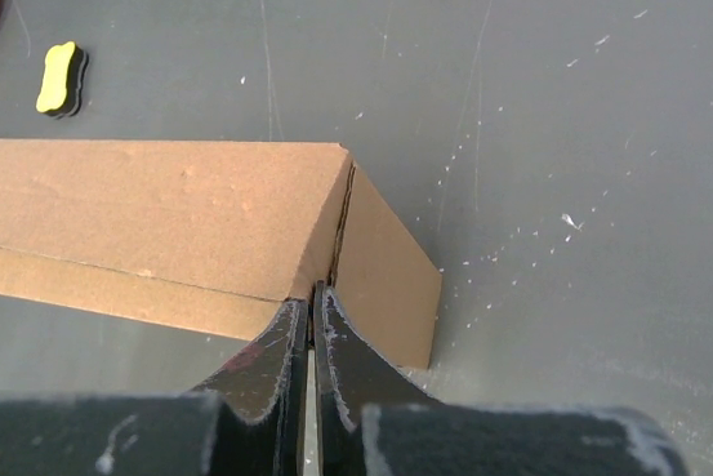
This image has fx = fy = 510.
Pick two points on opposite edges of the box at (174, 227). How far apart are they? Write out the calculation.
Actual size ≈ 6.7 cm
Edge pixels: (159, 322), (189, 142)
Apparent size = sqrt((189 - 159)^2 + (322 - 142)^2) = 182 px
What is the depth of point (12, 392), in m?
0.428
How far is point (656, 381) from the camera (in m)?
0.266
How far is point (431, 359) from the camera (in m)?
0.311
